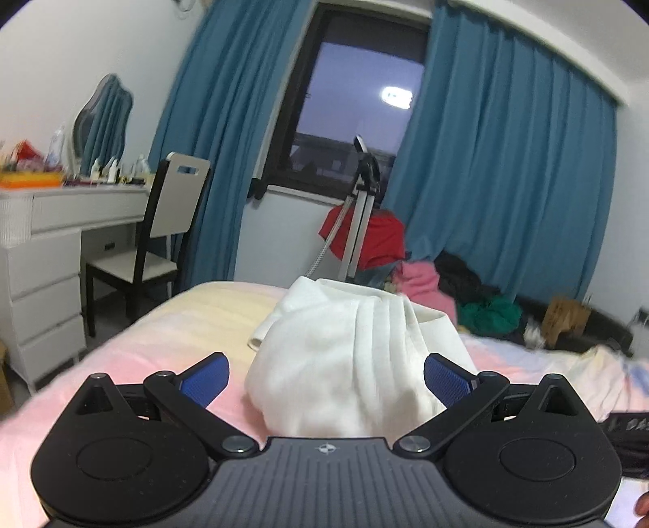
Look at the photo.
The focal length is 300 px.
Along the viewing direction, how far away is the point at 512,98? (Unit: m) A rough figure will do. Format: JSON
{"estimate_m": 1.36}
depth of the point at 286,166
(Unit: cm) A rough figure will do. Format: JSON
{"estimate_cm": 177}
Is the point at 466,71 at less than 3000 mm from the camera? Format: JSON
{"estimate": true}
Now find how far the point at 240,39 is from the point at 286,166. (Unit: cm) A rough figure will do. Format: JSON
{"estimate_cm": 92}
